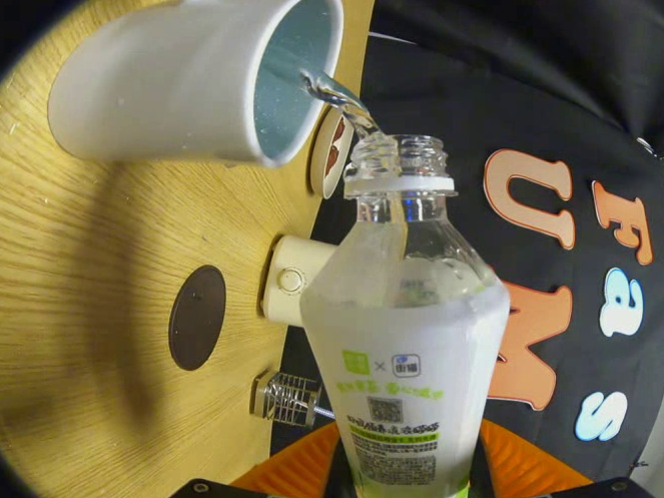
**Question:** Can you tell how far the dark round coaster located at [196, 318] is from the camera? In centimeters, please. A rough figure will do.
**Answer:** 26 cm

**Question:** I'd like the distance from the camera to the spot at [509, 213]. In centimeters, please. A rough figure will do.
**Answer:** 73 cm

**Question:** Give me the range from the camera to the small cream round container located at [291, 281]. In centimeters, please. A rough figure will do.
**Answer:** 40 cm

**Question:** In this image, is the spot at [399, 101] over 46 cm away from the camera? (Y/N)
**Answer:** Y

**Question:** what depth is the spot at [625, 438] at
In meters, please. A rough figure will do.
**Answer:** 0.59 m

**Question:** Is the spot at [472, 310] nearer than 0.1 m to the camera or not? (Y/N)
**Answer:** Y

